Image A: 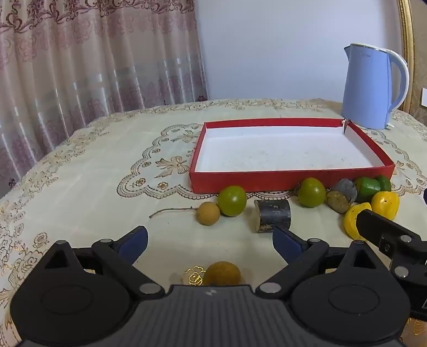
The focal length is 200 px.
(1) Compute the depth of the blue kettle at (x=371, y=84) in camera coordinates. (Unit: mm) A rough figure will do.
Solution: The blue kettle at (x=371, y=84) sits about 380 mm away.
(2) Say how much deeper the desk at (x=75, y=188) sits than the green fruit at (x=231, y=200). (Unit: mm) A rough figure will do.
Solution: The gap is 95 mm.
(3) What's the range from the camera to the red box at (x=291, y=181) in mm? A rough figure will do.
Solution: The depth is 248 mm.
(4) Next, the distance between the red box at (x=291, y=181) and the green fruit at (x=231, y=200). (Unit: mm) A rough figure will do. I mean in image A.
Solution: roughly 86 mm
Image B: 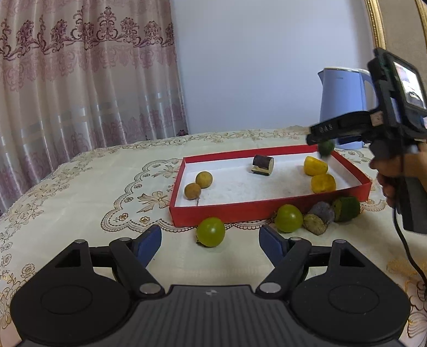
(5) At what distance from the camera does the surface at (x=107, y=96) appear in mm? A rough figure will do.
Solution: The depth is 914 mm.
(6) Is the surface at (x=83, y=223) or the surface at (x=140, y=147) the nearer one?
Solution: The surface at (x=83, y=223) is nearer the lens.
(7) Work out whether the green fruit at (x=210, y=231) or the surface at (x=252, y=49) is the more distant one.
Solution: The surface at (x=252, y=49) is deeper.
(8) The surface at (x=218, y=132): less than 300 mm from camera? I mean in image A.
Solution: No.
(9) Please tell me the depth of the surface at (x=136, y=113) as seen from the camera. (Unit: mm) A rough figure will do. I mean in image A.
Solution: Roughly 669 mm from the viewpoint.
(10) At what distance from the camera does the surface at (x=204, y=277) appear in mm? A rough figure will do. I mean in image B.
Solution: Roughly 194 mm from the viewpoint.
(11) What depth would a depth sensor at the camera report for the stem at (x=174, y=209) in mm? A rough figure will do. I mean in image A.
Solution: It's about 255 mm away.
